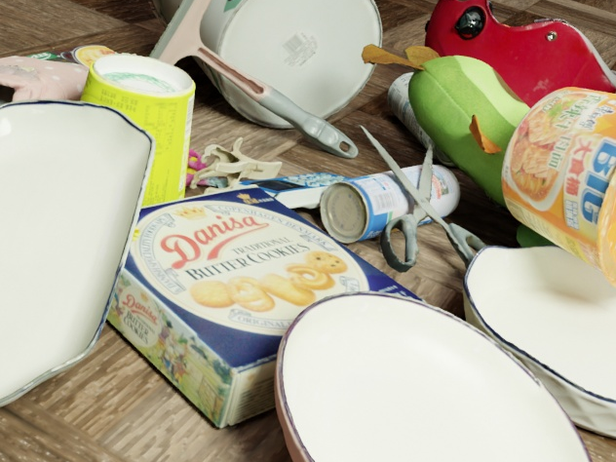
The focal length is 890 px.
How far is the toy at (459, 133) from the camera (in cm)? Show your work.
Endpoints: (363, 50), (501, 180)
True size ≈ 17.9 cm
Size in the image = √((501 − 363)² + (180 − 50)²) = 190 px
Depth = focal length × true size / size in the image = 890 × 17.9 / 190 = 83.8 cm
